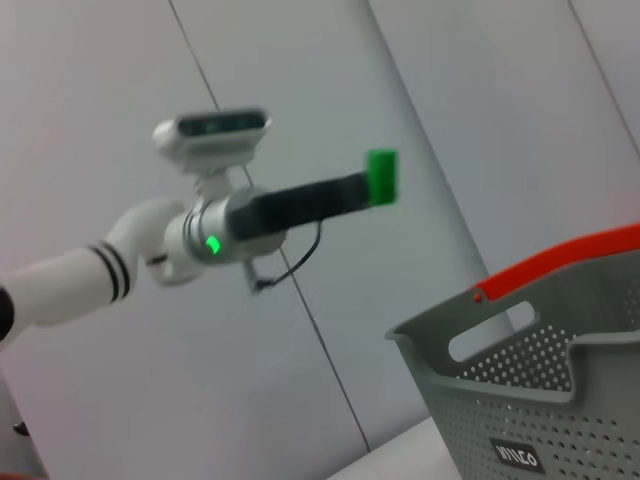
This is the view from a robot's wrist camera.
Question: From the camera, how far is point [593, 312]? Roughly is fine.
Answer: About 0.65m.

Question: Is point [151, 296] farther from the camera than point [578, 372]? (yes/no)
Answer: yes

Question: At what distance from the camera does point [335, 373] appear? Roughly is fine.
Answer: 0.89m from the camera.

